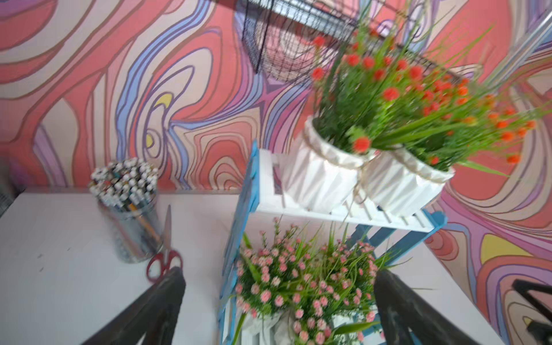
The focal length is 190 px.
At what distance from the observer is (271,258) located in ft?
0.917

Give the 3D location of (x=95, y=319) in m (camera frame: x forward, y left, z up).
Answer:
(0.309, 0.290, -0.226)

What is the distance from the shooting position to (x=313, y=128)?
206 mm

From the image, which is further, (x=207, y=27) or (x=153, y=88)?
(x=153, y=88)

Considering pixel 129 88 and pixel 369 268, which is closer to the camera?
pixel 369 268

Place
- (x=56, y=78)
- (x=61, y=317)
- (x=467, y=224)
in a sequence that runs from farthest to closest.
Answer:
(x=467, y=224) > (x=56, y=78) > (x=61, y=317)

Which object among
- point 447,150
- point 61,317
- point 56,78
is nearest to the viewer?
point 447,150

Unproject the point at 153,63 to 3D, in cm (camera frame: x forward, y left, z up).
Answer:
(36.8, 23.5, 18.9)

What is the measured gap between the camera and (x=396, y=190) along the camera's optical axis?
260 mm

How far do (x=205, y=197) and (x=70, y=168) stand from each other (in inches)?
11.63

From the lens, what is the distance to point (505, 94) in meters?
0.599

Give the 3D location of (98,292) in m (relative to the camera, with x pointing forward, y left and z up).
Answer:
(0.333, 0.308, -0.199)

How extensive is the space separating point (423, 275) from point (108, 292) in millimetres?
785

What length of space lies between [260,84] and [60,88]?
37.2cm

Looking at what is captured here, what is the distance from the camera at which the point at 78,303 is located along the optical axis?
1.035 ft

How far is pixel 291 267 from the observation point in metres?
0.290

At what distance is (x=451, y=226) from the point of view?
69.3 cm

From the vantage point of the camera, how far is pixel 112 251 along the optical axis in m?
0.382

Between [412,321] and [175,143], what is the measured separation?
51.4cm

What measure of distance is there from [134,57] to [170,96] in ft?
0.268

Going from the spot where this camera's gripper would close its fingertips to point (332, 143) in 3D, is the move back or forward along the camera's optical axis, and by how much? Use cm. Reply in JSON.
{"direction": "forward", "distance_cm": 10.4}

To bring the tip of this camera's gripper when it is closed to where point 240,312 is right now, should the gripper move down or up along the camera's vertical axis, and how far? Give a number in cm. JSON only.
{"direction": "down", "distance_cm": 12.8}

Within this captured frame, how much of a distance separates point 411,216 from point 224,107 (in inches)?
16.56

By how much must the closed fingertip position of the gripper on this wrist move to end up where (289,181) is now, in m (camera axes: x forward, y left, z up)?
(0.138, -0.015, 0.037)

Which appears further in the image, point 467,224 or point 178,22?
point 467,224

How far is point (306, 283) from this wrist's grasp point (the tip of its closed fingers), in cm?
20.4

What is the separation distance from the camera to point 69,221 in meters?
0.396
